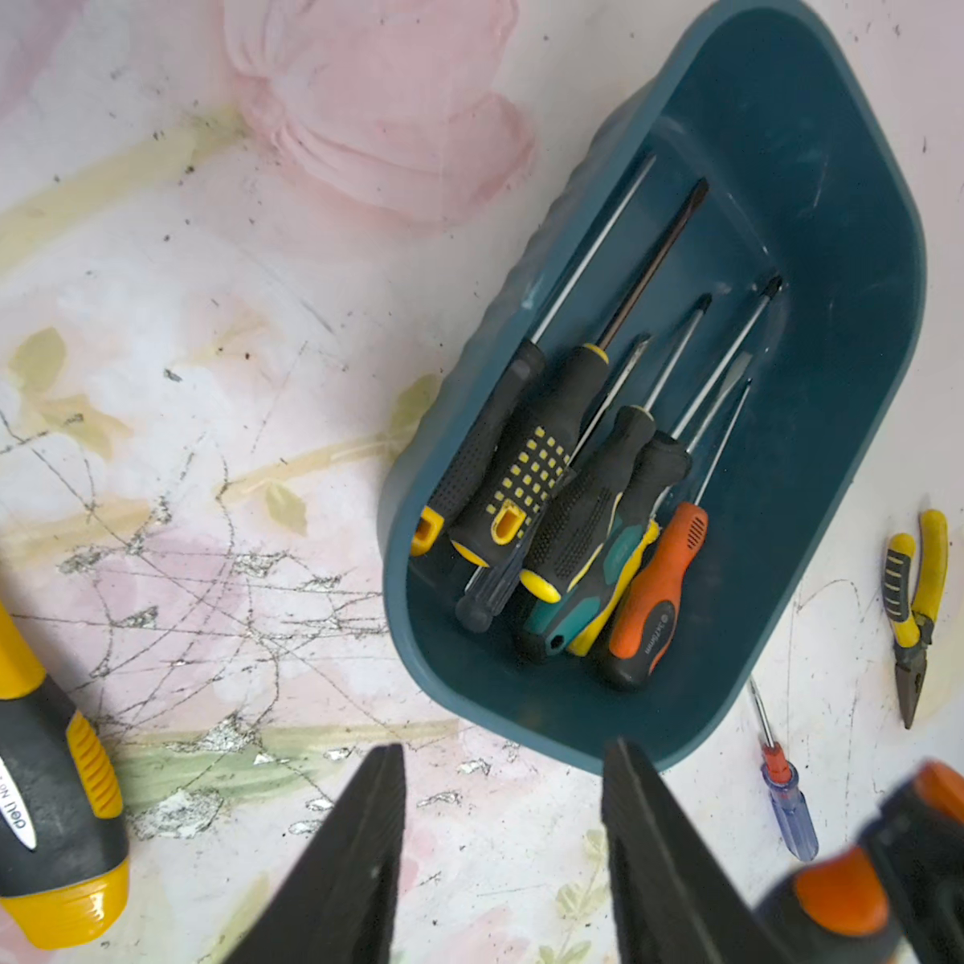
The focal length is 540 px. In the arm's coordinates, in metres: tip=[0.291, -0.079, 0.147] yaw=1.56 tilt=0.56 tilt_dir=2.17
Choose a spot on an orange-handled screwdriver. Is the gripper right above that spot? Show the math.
Orange-handled screwdriver: at (651, 604)
Where the gripper would land: (401, 630)
Gap right in the picture ≈ 0.120 m
Gap up in the picture ≈ -0.028 m, after correcting for the viewing angle (in raw pixels, the point is above the landing spot)
Picture right, in the arm's axes = (cos(yaw), sin(yaw)) = (cos(1.56), sin(1.56)) = (0.011, 1.000)
Picture up, in the arm's axes = (-sin(yaw), cos(yaw)) = (-1.000, 0.011)
Move = gap right × picture right + gap up × picture up = 0.120 × (0.011, 1.000) + (-0.028) × (-1.000, 0.011) = (0.029, 0.120) m
Goal = tip + move = (0.291, -0.079) + (0.029, 0.120) = (0.320, 0.041) m
Distance to move = √(0.029² + 0.120²) = 0.123 m
Lined up (within 0.02 m)? 0.123 ≥ 0.02, so no
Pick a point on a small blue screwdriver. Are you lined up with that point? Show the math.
Small blue screwdriver: at (779, 774)
Where the gripper would land: (401, 630)
Gap right in the picture ≈ 0.251 m
Gap up in the picture ≈ -0.165 m
Picture right, in the arm's axes = (cos(yaw), sin(yaw)) = (cos(1.56), sin(1.56)) = (0.011, 1.000)
Picture up, in the arm's axes = (-sin(yaw), cos(yaw)) = (-1.000, 0.011)
Move = gap right × picture right + gap up × picture up = 0.251 × (0.011, 1.000) + (-0.165) × (-1.000, 0.011) = (0.168, 0.249) m
Goal = tip + move = (0.291, -0.079) + (0.168, 0.249) = (0.459, 0.170) m
Distance to move = √(0.168² + 0.249²) = 0.300 m
Lined up (within 0.02 m)? 0.300 ≥ 0.02, so no
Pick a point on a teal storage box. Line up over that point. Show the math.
Teal storage box: at (752, 115)
Where the gripper would land: (401, 630)
Gap right in the picture ≈ 0.156 m
Gap up in the picture ≈ 0.161 m
Picture right, in the arm's axes = (cos(yaw), sin(yaw)) = (cos(1.56), sin(1.56)) = (0.011, 1.000)
Picture up, in the arm's axes = (-sin(yaw), cos(yaw)) = (-1.000, 0.011)
Move = gap right × picture right + gap up × picture up = 0.156 × (0.011, 1.000) + 0.161 × (-1.000, 0.011) = (-0.159, 0.158) m
Goal = tip + move = (0.291, -0.079) + (-0.159, 0.158) = (0.132, 0.079) m
Distance to move = √((-0.159)² + 0.158²) = 0.224 m
Lined up before moving (within 0.02 m)? 0.224 ≥ 0.02, so no
